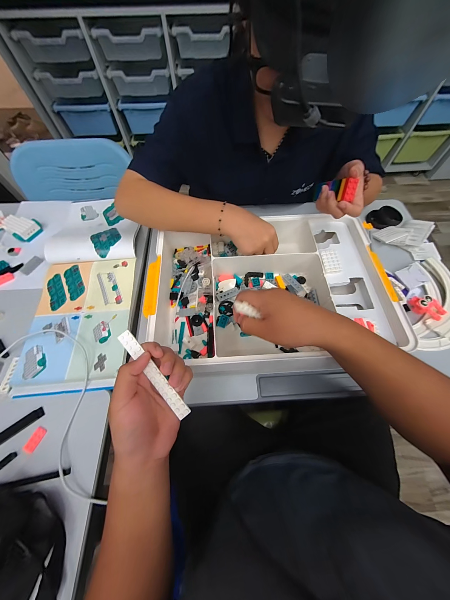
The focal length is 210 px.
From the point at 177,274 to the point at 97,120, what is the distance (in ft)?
4.183

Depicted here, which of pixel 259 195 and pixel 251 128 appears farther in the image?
pixel 259 195

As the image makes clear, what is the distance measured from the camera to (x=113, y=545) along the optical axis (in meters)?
0.228

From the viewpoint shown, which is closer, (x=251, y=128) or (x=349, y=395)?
(x=349, y=395)

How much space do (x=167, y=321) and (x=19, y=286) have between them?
0.356m

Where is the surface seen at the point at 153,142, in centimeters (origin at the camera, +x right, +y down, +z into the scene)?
(-13.4, -29.4, 39.9)

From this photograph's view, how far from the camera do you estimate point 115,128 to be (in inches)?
46.24

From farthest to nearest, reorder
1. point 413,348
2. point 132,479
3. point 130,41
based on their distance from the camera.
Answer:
point 130,41, point 413,348, point 132,479

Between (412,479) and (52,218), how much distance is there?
1.369 metres

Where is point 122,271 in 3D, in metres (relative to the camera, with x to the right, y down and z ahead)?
(-0.227, -0.064, 0.473)

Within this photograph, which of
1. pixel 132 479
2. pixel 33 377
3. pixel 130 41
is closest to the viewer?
pixel 132 479

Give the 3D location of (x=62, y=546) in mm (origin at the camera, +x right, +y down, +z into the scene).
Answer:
(-213, 324, 281)

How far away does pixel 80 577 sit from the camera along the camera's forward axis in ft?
0.900

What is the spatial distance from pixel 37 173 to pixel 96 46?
73.2 cm

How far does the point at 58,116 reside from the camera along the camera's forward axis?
112.3 cm

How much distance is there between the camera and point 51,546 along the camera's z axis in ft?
0.895

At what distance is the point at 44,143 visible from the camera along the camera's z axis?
0.635 metres

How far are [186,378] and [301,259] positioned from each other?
12.40 inches

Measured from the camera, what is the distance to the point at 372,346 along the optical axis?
237 millimetres

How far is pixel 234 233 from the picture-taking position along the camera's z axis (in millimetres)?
377

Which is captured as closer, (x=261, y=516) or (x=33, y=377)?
(x=261, y=516)

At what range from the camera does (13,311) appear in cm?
44.3

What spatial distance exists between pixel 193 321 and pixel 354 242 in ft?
1.214
